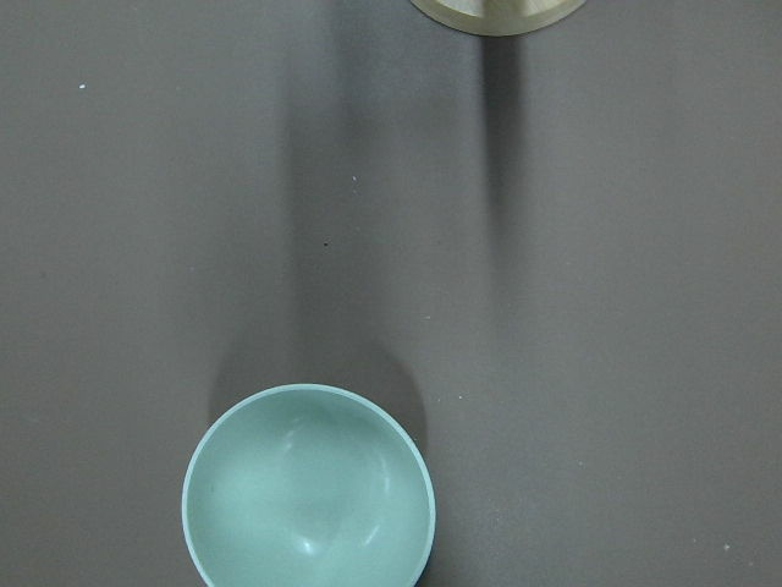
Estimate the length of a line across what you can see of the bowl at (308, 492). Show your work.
Actual size ≈ 13.2 cm
Edge pixels: (183, 485), (430, 485)
Size in the image = 430 − 183 = 247 px
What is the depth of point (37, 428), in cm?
36.4
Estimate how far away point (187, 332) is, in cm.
35.6
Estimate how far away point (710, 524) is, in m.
0.339
